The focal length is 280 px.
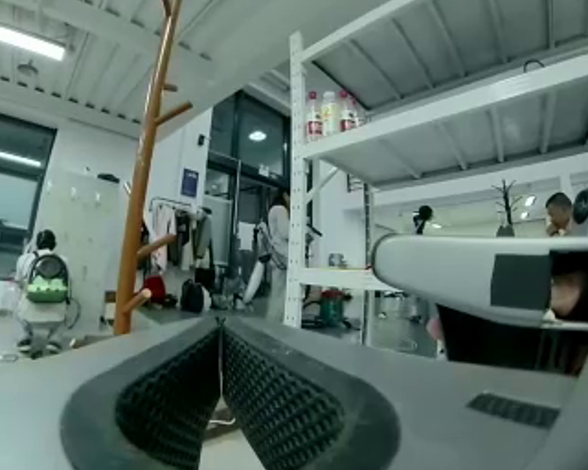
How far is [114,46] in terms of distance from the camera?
186.3 cm

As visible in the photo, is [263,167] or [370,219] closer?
[370,219]

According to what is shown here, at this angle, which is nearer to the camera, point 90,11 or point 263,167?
point 90,11

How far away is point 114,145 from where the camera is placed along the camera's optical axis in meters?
3.147

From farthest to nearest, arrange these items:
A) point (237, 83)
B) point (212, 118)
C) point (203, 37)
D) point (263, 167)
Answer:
point (263, 167) > point (212, 118) > point (237, 83) > point (203, 37)

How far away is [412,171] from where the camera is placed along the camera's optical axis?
118.2 cm

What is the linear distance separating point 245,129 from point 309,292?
365.6 centimetres

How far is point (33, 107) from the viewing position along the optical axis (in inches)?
86.37

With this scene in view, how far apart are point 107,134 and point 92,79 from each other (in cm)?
93.4

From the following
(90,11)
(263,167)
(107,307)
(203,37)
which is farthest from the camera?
(263,167)

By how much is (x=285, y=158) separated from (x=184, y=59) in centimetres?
458.5

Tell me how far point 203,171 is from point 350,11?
3.390 metres

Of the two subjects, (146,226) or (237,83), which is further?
(146,226)

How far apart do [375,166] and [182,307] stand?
10.799 feet

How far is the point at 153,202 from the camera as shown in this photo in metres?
3.502

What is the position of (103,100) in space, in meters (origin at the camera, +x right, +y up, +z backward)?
(-2.387, 1.710, -2.710)

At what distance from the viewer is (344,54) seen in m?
1.000

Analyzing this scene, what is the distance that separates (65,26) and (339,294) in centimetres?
422.5

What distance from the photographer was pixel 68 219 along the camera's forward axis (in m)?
2.390

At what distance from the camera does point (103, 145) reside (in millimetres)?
3024

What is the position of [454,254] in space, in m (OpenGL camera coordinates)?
(0.067, -0.009, -0.116)

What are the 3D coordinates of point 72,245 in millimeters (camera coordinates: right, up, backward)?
(-2384, -202, -2440)

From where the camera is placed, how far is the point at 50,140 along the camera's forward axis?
2680 millimetres
